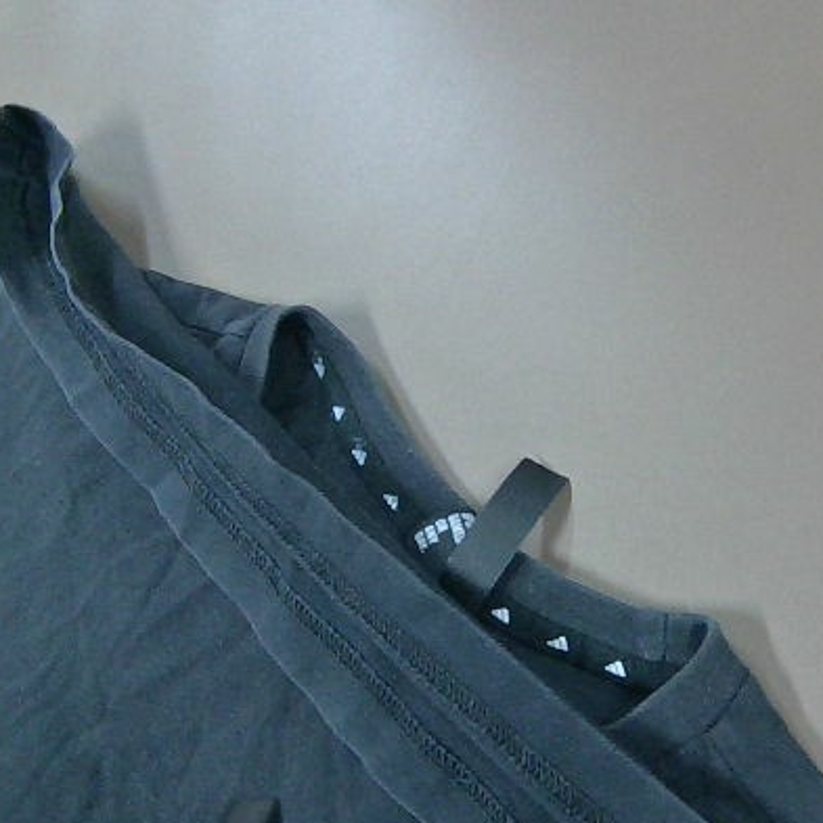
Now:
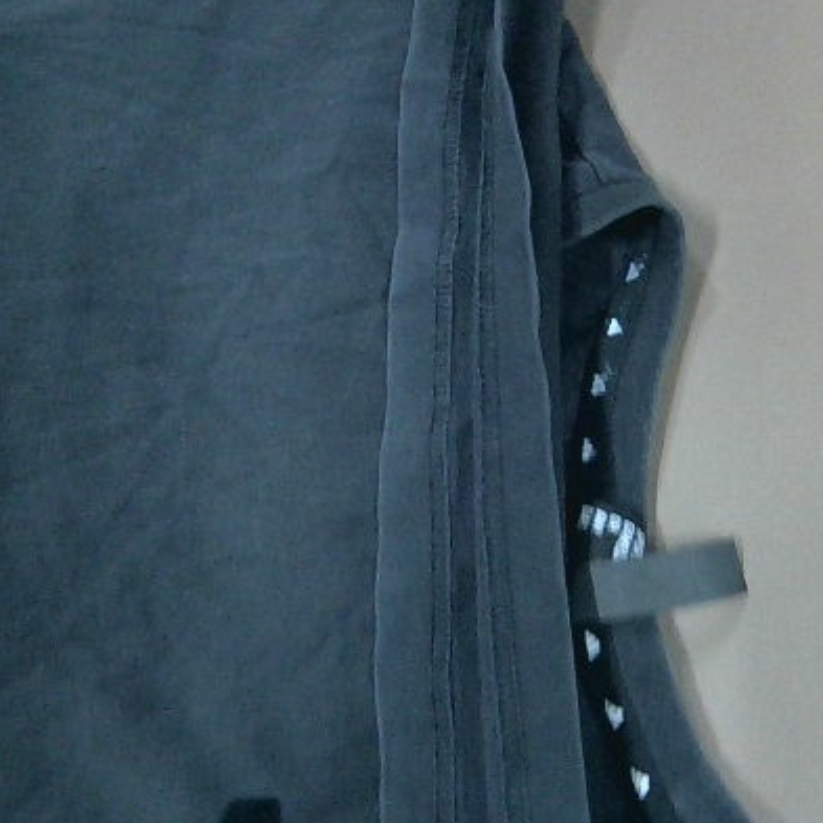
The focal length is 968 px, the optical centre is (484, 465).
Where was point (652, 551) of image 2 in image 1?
moved
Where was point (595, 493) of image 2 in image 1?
moved
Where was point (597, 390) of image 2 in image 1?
moved
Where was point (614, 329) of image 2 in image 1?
moved
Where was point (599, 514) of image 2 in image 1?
moved
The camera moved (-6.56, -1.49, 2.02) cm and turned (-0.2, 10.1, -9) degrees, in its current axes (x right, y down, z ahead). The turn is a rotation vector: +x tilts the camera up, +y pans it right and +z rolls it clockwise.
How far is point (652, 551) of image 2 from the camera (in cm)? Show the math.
Same point in image 1: it moved, so can't triangulate
Depth by eye: about 28.0 cm
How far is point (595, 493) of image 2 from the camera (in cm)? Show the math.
Same point in image 1: it moved, so can't triangulate
Depth by eye: about 28.6 cm
